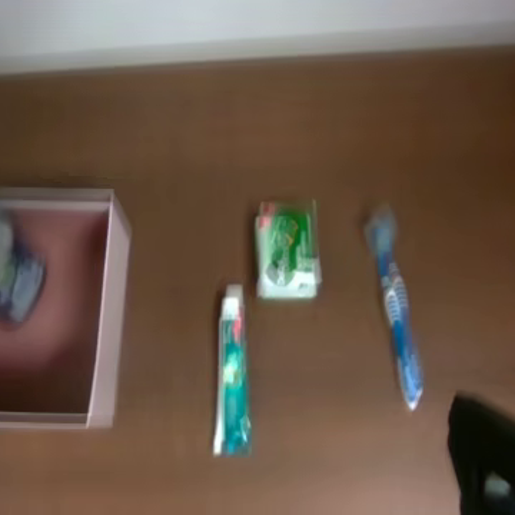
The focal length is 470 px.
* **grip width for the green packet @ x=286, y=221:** 6.1 centimetres
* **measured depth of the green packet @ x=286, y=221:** 48.0 centimetres
